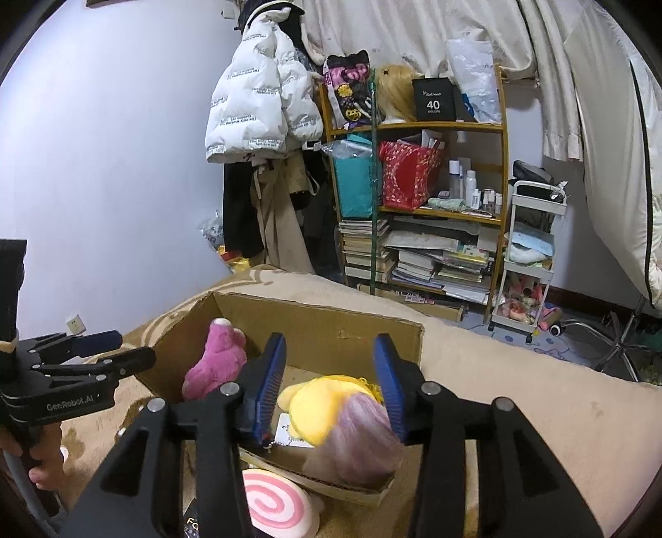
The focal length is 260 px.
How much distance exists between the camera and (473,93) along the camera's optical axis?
0.569 metres

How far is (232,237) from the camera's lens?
3.591ft

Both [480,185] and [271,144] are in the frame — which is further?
[480,185]

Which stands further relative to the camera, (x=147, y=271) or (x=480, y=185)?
(x=147, y=271)

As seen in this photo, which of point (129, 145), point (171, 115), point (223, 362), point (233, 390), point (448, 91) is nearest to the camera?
point (233, 390)

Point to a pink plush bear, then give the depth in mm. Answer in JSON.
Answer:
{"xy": [217, 360], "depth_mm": 237}

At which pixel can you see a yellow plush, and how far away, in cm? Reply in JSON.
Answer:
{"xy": [319, 406], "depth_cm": 21.3}

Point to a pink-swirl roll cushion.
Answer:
(277, 505)

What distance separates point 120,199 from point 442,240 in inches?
55.32

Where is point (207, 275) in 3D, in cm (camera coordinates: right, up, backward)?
(-65.5, -0.6, -125.7)

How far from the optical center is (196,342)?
26.5 cm

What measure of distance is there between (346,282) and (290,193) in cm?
48.4

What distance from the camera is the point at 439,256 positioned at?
3.023ft

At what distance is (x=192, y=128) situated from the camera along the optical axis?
3.228ft

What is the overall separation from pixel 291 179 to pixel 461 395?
1.032m

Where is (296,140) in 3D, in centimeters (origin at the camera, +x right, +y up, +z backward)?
(-13.0, 51.5, -88.5)

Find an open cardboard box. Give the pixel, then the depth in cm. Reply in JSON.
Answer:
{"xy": [331, 327], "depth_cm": 24.7}

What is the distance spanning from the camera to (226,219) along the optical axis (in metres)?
1.064

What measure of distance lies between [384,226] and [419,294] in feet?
1.049

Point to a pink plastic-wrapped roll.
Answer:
[364, 439]

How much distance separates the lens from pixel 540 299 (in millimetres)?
778

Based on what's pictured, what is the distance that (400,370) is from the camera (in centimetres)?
8.6
